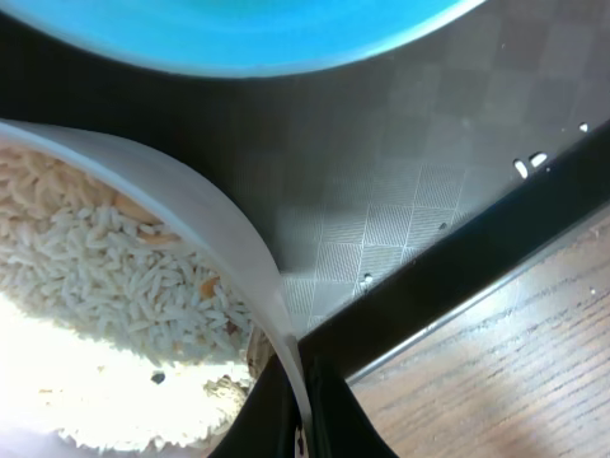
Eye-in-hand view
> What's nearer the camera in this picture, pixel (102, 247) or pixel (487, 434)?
It's pixel (102, 247).
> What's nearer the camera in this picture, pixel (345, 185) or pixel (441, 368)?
It's pixel (345, 185).
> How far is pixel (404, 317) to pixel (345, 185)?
Estimated: 43 mm.
